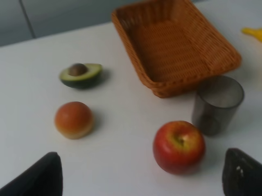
more remote of the halved avocado near (80, 74) and the red apple near (178, 146)	halved avocado
more remote of the orange-red round fruit near (74, 119) and the orange wicker basket near (229, 53)	orange wicker basket
the red apple near (178, 146) width (real) (cm)	7.8
width of the orange-red round fruit near (74, 119) in scene (cm)	6.5
